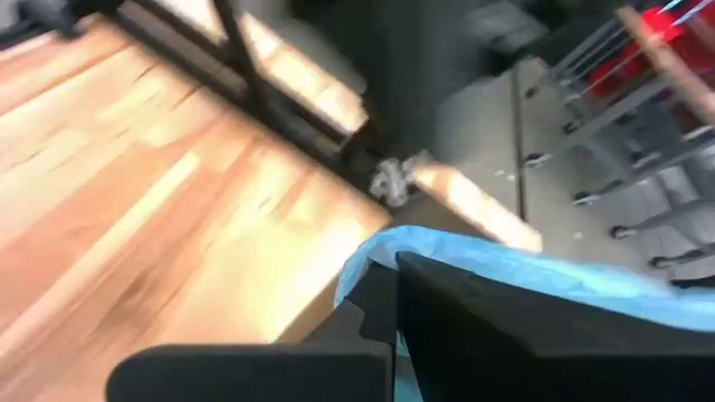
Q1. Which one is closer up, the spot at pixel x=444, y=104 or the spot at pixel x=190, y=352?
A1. The spot at pixel x=190, y=352.

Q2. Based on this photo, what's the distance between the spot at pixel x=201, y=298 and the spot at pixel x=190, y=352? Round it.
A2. About 1 ft.

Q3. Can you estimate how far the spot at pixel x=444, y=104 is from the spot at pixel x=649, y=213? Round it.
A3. About 14 ft.

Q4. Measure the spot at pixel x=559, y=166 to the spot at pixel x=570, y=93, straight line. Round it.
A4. About 4 ft.

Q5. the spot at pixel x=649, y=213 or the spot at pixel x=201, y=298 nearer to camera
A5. The spot at pixel x=201, y=298.

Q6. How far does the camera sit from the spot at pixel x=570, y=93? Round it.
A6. About 13 ft.

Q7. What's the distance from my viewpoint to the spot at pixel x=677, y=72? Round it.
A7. About 7 ft.

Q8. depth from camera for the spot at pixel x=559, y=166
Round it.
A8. About 10 ft.

